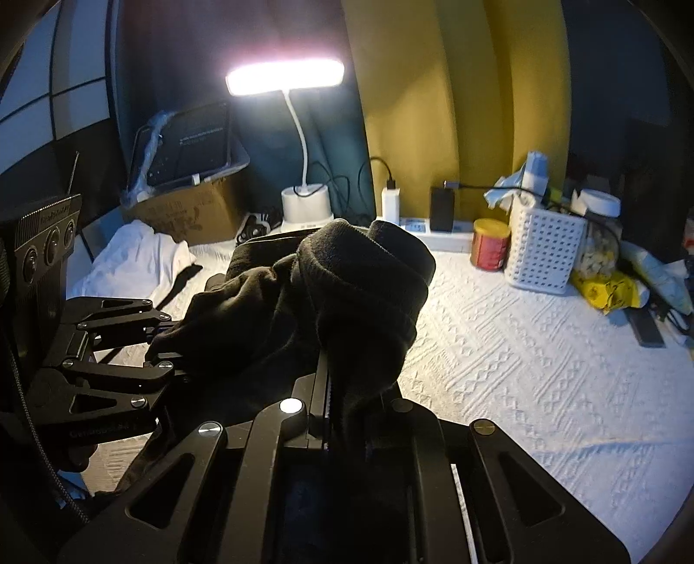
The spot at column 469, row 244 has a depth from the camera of 39 centimetres.
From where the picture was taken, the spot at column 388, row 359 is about 9 centimetres away.
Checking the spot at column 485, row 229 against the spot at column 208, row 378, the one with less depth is the spot at column 208, row 378.
